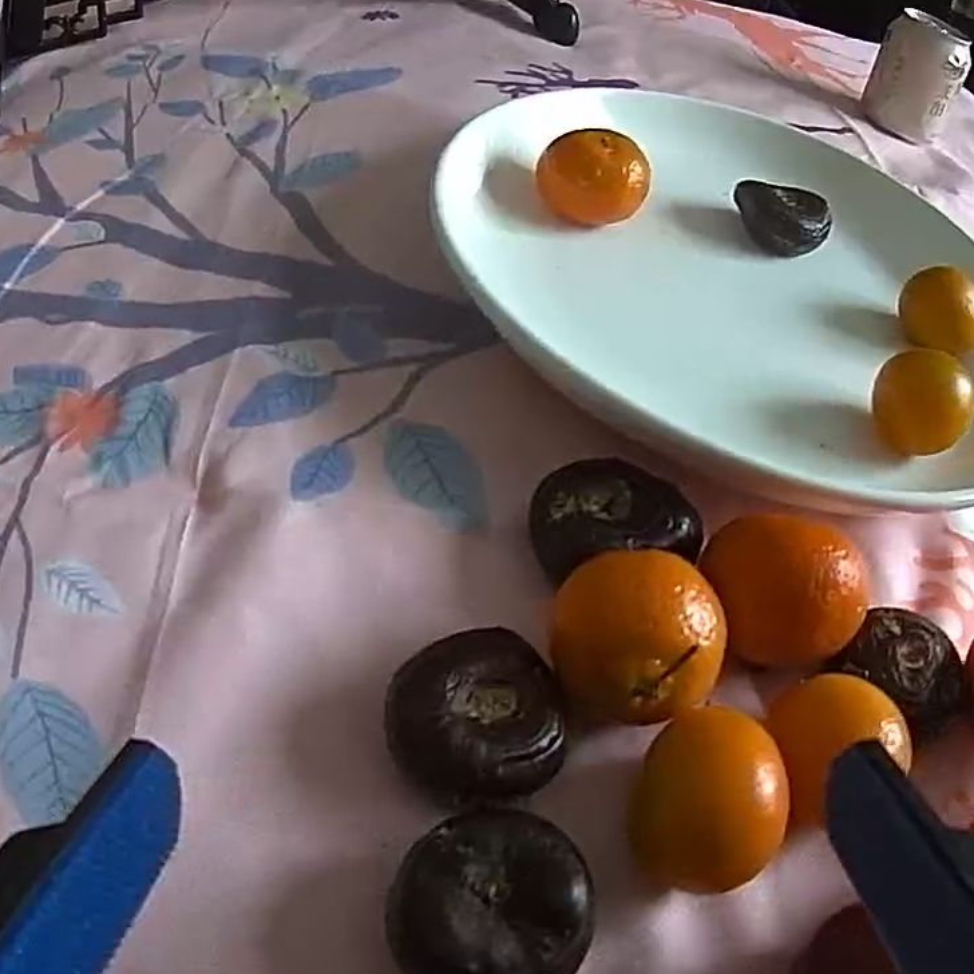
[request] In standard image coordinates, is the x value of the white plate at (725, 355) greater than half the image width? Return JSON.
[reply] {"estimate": "yes"}
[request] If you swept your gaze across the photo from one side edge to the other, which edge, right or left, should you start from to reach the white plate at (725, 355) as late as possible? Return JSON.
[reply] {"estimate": "left"}
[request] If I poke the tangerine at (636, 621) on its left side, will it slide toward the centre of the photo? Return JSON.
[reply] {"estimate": "no"}
